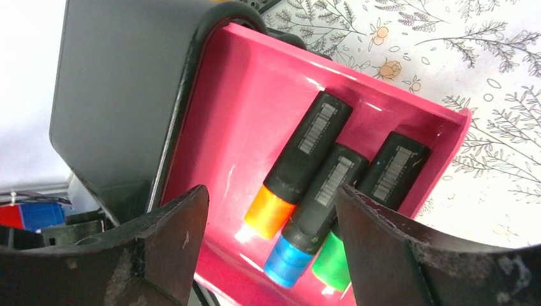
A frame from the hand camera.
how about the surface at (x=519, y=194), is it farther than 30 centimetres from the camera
No
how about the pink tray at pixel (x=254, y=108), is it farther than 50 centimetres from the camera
No
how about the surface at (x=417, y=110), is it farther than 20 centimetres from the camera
No
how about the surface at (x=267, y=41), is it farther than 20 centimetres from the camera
No
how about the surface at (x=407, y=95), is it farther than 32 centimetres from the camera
No
